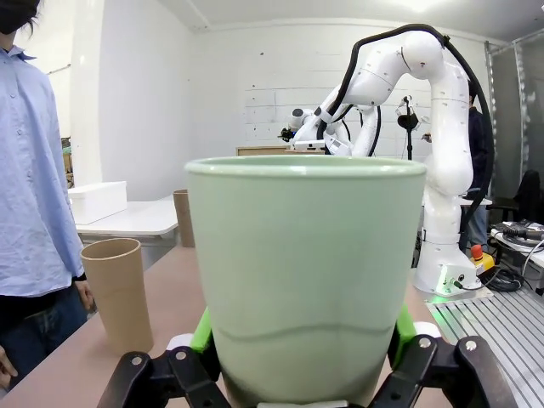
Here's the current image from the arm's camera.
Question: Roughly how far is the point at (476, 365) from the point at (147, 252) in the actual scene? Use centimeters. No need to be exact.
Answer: 227 cm.

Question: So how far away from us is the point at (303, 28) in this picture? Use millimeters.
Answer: 3291 mm.

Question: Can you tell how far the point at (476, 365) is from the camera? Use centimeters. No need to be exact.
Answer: 7 cm.

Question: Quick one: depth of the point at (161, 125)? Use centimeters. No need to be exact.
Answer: 261 cm.

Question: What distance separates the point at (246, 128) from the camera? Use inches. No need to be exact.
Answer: 142 in.

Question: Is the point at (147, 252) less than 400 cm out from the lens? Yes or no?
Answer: Yes.

